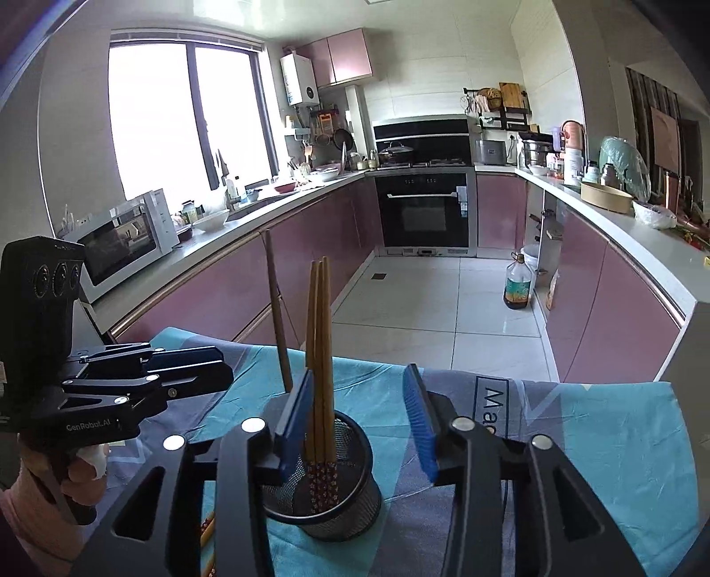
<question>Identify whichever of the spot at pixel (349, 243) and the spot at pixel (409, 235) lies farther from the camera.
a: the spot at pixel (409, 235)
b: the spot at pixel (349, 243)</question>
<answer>a</answer>
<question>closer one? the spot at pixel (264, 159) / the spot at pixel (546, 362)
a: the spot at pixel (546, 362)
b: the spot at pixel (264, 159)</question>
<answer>a</answer>
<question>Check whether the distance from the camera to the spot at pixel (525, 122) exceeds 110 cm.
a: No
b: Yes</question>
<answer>b</answer>
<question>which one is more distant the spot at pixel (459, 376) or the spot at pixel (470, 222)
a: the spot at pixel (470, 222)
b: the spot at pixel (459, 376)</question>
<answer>a</answer>
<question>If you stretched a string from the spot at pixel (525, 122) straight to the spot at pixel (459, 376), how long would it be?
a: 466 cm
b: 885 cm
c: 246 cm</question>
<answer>c</answer>
